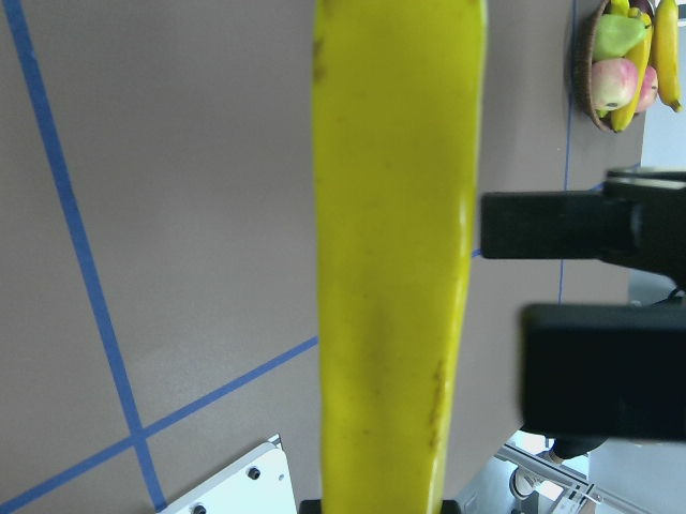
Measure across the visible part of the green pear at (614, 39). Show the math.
Physical size ≈ 6.3 cm
Endpoints: (596, 36), (637, 43)
Size in the image = √((637 − 596)² + (43 − 36)²) = 42 px
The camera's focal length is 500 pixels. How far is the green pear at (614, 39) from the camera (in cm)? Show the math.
Distance from the camera = focal length × physical size / size in the image = 500 × 6.3 / 42 = 75.0 cm
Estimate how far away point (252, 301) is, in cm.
46.9
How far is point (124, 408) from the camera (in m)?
0.403
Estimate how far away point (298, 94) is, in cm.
45.9
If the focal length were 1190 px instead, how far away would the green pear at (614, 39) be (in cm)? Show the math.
Distance from the camera = focal length × physical size / size in the image = 1190 × 6.3 / 42 = 178.5 cm
